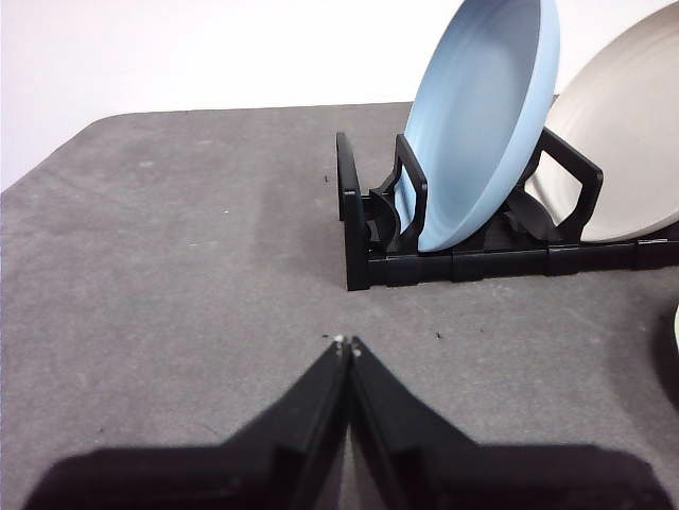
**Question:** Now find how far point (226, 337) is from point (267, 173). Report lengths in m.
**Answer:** 0.26 m

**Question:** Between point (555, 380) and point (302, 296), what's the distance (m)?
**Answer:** 0.17 m

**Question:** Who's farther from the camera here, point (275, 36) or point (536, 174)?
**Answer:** point (275, 36)

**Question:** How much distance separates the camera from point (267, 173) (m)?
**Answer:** 0.53 m

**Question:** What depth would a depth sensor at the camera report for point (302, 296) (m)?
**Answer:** 0.35 m

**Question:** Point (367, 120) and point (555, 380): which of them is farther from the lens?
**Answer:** point (367, 120)

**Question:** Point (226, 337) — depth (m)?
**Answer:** 0.31 m

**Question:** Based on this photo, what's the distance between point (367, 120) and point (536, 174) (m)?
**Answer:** 0.30 m

